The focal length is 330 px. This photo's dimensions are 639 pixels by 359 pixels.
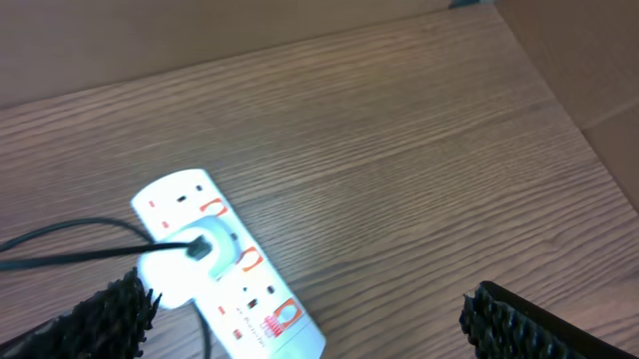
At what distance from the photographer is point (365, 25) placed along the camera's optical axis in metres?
0.400

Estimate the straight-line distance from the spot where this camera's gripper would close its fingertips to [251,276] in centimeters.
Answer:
18.1

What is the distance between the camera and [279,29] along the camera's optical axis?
0.356 metres

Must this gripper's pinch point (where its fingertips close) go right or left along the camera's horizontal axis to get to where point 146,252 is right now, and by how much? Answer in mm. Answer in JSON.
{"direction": "left", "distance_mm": 124}

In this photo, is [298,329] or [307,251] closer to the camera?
[298,329]

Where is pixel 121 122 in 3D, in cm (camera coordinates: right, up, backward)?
(-19.6, 5.6, -32.4)

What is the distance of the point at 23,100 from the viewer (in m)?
0.314

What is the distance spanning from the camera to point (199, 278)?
0.230 metres

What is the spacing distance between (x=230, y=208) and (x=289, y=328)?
11.1 centimetres

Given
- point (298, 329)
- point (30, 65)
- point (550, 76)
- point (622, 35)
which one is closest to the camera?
point (298, 329)

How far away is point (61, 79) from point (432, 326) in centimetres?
41.9

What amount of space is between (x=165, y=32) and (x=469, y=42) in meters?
0.356

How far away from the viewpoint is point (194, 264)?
0.753 feet

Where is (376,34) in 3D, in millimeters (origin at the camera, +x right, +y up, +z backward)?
(74, 177, -398)

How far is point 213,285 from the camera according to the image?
10.00 inches

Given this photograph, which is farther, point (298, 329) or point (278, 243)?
point (278, 243)

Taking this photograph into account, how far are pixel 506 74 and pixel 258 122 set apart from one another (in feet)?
1.017

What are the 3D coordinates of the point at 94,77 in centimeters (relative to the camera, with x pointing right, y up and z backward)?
(-22.3, 10.1, -32.2)

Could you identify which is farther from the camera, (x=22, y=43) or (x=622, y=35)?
(x=622, y=35)

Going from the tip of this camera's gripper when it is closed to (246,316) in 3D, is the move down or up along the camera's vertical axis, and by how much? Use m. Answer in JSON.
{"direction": "down", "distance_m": 0.073}

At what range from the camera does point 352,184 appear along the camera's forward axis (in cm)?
32.8

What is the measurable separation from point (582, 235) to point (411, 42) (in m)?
0.286

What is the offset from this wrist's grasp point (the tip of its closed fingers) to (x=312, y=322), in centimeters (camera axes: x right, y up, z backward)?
(-0.4, -8.4, -17.1)

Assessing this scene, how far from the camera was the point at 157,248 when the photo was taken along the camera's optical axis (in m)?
0.231

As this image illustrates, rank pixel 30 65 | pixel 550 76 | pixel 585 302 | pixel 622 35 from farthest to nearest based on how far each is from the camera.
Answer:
pixel 550 76, pixel 622 35, pixel 585 302, pixel 30 65

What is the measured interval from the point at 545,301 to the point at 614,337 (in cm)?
6.9

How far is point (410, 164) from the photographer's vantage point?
13.48 inches
